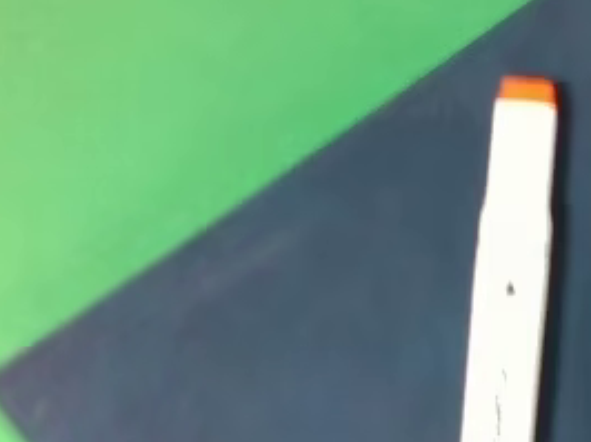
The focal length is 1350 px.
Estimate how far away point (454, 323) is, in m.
0.32
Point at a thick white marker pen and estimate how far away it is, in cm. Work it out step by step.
Position in the image: (498, 405)
Opposite edges: (464, 420), (534, 426)
Span in the image = sqrt((534 - 464)^2 + (426 - 420)^2) = 70 px
Actual span: about 1.7 cm
Depth = focal length * actual span / span in the image = 1350 * 1.7 / 70 = 32.8 cm
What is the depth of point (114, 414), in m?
0.33
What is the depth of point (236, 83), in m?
0.34
